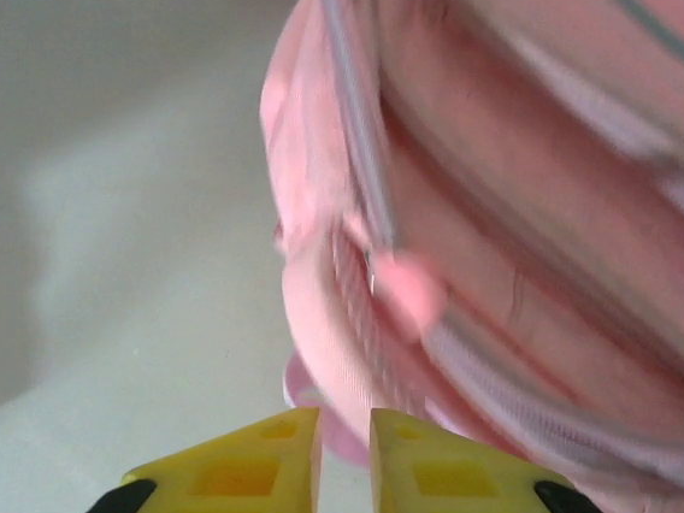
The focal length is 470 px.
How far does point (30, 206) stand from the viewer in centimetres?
24.1

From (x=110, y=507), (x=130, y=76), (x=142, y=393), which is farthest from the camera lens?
(x=130, y=76)

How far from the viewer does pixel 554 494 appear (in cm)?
6.1

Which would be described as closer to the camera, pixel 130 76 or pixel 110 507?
pixel 110 507

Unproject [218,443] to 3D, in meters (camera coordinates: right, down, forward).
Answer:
(-0.020, 0.030, 0.075)

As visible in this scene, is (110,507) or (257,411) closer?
(110,507)

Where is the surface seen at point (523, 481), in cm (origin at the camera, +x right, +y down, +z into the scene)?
(2.5, 3.1, 6.4)

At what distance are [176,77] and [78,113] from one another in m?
0.056

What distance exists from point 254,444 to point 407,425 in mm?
26

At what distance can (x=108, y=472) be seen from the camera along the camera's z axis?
0.694 feet

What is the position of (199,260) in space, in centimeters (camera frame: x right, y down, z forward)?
(-7.2, 0.2, 23.8)

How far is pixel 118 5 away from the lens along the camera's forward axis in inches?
10.71

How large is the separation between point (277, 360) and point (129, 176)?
0.406ft

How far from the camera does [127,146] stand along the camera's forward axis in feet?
0.823

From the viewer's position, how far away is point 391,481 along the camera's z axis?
65mm

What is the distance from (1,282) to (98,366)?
0.215ft

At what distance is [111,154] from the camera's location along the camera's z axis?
9.82 inches

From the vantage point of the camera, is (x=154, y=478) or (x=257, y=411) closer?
(x=154, y=478)

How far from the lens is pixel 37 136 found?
25.0 cm

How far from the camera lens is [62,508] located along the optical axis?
0.207 meters

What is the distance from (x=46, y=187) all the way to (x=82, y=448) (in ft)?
0.433

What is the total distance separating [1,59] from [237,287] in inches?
7.35

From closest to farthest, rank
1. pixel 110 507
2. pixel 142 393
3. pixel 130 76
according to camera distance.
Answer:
1. pixel 110 507
2. pixel 142 393
3. pixel 130 76
